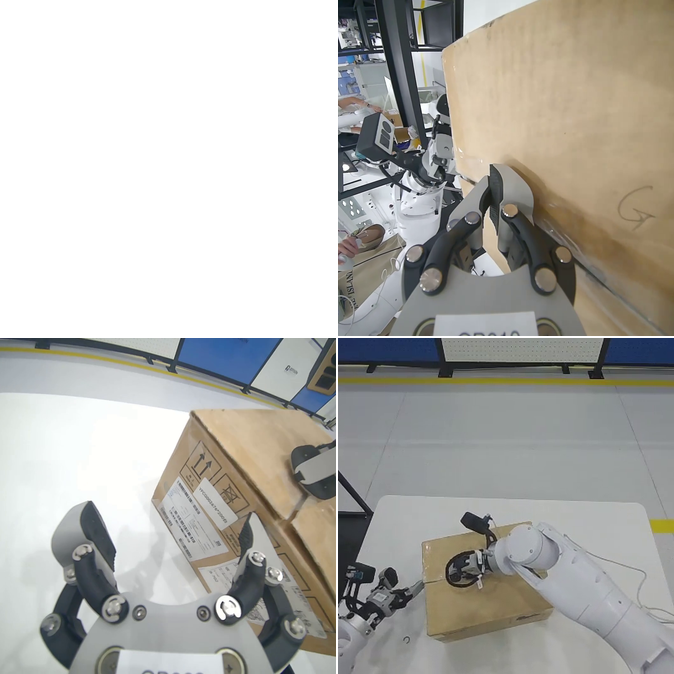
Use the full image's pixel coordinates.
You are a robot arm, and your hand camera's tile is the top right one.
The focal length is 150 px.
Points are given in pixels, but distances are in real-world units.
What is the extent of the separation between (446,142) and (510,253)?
0.682 ft

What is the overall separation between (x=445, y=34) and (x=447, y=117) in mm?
1417

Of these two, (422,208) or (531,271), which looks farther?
(422,208)

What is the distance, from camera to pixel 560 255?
0.071 m

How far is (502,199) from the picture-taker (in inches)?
3.79

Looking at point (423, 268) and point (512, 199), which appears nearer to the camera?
point (423, 268)

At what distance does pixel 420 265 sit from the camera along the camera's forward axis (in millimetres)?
64

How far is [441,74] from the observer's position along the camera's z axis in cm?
152.0

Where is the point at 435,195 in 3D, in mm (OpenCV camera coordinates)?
(-157, 64, 336)

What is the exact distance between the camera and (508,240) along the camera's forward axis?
0.089 meters

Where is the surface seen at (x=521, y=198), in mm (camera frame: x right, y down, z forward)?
(9, 19, 96)

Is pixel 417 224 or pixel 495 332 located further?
pixel 417 224

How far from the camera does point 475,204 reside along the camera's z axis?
9.5 cm

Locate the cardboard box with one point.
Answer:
(583, 111)

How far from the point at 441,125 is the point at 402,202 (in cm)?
19.4

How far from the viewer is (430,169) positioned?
248 millimetres

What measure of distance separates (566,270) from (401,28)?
0.554 metres

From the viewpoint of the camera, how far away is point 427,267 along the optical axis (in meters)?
0.061
